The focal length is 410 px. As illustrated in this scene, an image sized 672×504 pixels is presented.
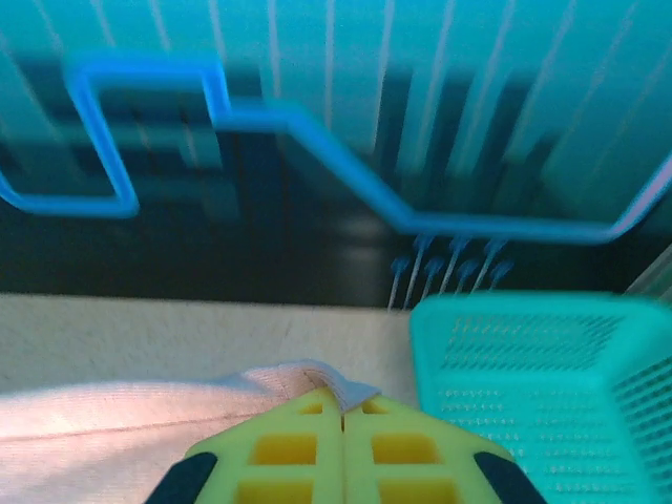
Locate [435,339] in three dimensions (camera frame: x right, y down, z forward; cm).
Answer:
(9.5, 8.1, 39.9)

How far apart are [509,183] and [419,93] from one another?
11.9cm

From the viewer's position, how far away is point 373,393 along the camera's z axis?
86mm

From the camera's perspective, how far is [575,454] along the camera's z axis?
0.398 metres

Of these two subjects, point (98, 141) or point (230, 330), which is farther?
point (230, 330)

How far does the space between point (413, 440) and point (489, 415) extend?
15.78 inches

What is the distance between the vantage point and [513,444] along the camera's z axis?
403 millimetres

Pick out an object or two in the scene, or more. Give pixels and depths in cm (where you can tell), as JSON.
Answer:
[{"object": "t-shirt", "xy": [126, 420]}, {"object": "table", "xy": [159, 327], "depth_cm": 47.4}, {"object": "teal basket", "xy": [555, 368], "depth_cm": 44.5}]

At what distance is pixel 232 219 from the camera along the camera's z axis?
1.305ft

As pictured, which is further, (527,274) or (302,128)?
(527,274)

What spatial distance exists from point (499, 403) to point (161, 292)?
400 mm

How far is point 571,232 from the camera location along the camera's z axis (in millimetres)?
396

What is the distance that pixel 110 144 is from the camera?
0.337m

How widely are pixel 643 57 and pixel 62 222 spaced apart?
50.6 cm

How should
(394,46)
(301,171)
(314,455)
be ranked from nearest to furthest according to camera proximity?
1. (314,455)
2. (394,46)
3. (301,171)

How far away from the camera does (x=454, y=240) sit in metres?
0.410

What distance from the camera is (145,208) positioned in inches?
15.32

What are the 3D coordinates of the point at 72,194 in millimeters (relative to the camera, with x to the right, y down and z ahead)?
(-246, -57, 378)
